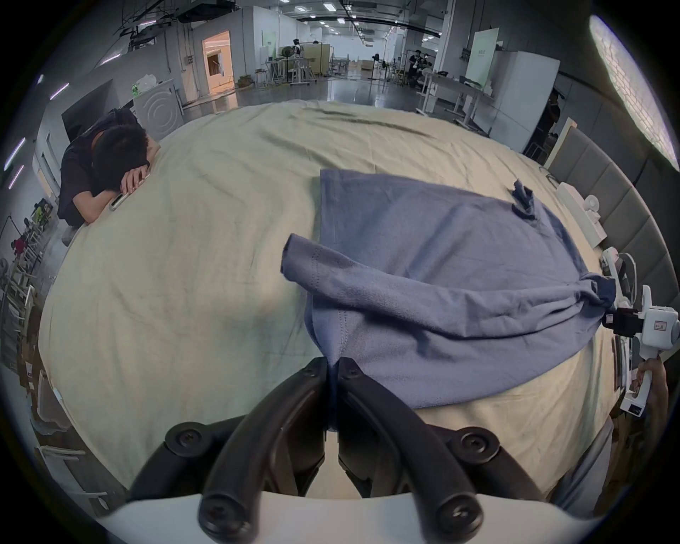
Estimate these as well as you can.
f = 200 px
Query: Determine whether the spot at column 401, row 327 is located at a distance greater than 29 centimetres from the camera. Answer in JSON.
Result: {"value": false}
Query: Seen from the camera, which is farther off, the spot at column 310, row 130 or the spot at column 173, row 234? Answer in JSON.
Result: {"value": "spot at column 310, row 130"}
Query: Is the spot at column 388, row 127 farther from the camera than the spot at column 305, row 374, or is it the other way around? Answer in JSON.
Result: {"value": "spot at column 388, row 127"}
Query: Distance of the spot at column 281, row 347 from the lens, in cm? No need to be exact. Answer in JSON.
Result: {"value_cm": 17}
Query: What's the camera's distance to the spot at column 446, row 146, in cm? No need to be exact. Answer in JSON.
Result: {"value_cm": 44}
